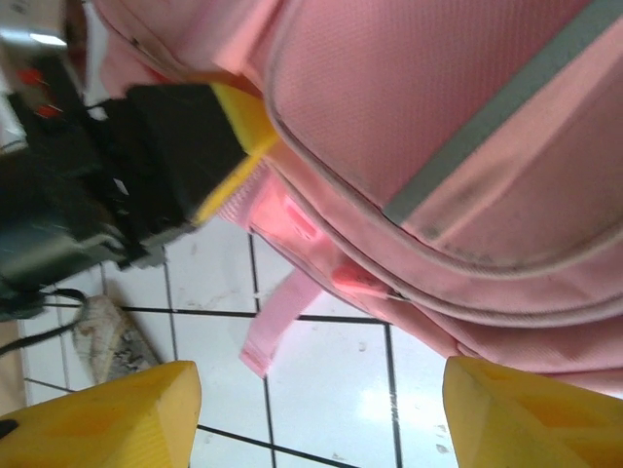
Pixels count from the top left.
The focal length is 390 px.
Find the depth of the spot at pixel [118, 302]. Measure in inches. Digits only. 15
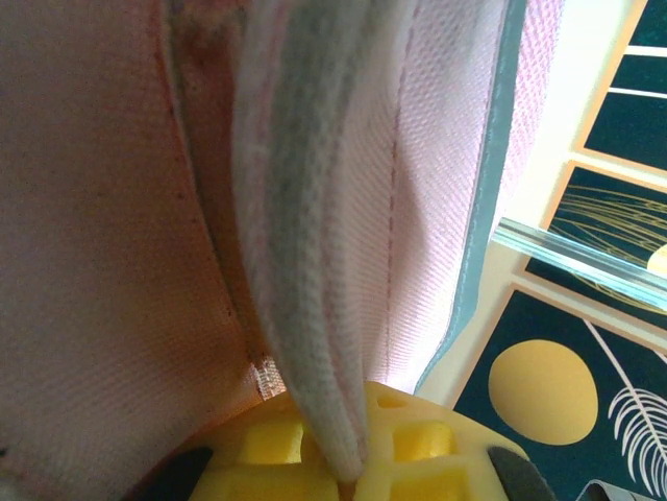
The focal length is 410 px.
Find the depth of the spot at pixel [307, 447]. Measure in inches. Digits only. 3
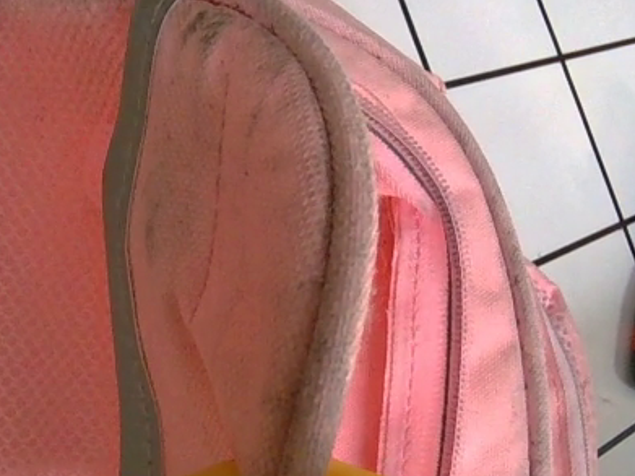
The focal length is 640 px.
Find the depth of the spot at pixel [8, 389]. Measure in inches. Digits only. 6
